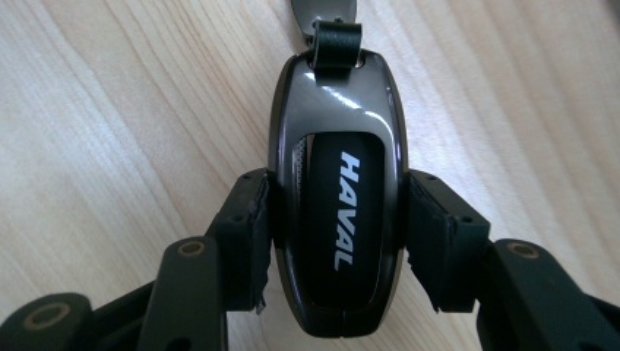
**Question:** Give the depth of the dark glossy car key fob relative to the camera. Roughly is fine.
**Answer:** 8cm

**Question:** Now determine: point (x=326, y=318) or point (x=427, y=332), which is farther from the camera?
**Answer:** point (x=427, y=332)

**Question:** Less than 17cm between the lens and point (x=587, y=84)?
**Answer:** yes

